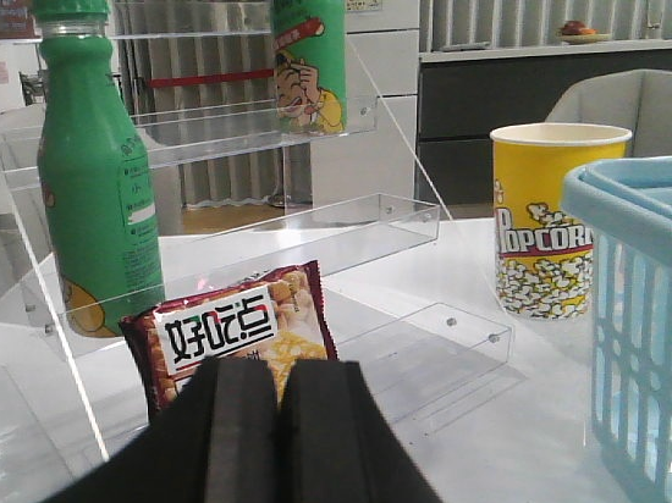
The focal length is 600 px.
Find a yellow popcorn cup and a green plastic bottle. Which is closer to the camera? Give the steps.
Yellow popcorn cup: at (551, 219), depth ≈ 54.7 cm
Green plastic bottle: at (100, 183), depth ≈ 35.1 cm
Depths: 35.1 < 54.7
Closer: green plastic bottle
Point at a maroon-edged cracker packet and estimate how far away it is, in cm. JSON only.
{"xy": [238, 336], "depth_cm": 37.4}
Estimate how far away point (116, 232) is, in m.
0.362
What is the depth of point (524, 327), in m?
0.579
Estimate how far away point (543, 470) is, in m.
0.390
